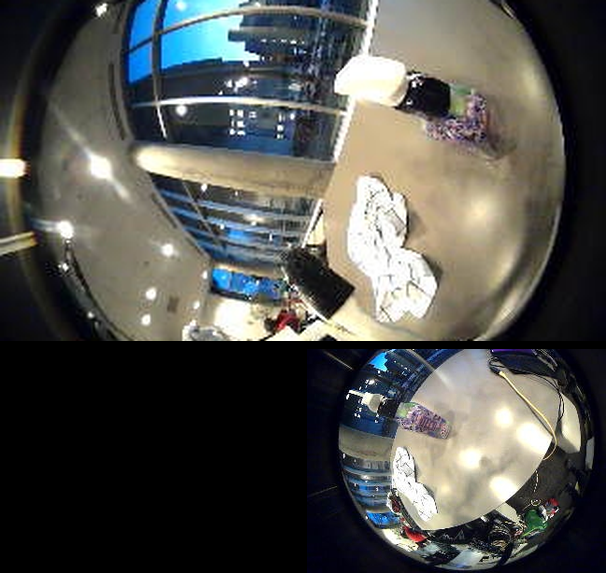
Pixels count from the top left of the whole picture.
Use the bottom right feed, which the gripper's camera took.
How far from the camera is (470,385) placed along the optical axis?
0.237 metres

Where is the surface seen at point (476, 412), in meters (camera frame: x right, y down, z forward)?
(0.032, -0.090, 0.204)

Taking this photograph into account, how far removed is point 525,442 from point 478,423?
13.4 centimetres

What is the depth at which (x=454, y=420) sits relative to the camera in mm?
234

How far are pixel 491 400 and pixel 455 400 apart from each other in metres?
0.138

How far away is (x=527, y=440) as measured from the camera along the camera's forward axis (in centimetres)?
13.4

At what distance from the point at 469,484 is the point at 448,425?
7.24 inches

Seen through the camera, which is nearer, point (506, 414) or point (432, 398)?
point (506, 414)

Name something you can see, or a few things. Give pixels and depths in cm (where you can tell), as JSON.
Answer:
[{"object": "spray bottle", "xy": [424, 421], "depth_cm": 13.2}, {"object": "pale round table", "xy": [494, 442], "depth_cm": 16.9}, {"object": "crumpled white cloth", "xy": [411, 489], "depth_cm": 25.0}, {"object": "purple screen", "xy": [512, 352]}]

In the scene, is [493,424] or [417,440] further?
[417,440]

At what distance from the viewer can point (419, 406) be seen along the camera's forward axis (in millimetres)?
120

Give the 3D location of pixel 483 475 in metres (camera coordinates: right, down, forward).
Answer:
(0.046, 0.084, 0.166)

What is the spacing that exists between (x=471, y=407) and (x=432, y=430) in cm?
14.2

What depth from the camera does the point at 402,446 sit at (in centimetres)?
40.9

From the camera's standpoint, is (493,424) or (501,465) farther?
(493,424)

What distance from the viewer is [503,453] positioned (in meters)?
0.156

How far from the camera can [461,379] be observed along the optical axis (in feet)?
0.877

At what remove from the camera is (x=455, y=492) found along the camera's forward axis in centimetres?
19.0
